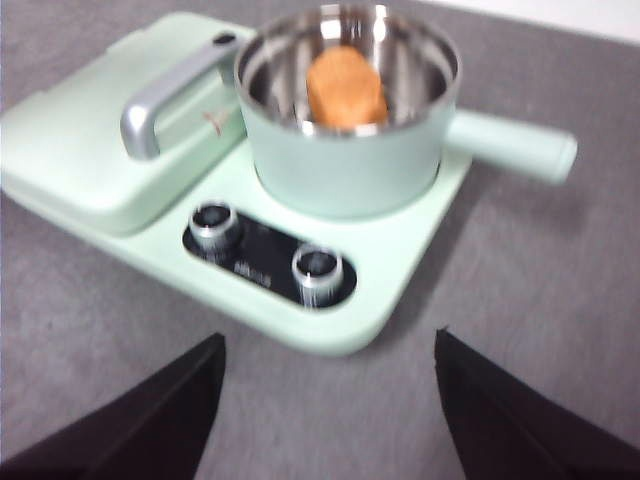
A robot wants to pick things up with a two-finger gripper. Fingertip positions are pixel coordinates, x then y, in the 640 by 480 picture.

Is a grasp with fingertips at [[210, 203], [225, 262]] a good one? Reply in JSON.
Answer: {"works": true}

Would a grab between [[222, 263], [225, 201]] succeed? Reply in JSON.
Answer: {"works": false, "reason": "blocked"}

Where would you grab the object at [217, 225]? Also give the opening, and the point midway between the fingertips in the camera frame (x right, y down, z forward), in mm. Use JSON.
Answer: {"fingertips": [[179, 214], [258, 247]], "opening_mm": 69, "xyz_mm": [-79, -6, 325]}

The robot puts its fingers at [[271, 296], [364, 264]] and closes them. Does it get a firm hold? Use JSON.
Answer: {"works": true}

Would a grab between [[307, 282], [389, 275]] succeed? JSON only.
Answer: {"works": false, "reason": "finger_hits_object"}

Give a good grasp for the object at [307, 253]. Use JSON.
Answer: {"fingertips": [[278, 280], [359, 275]]}

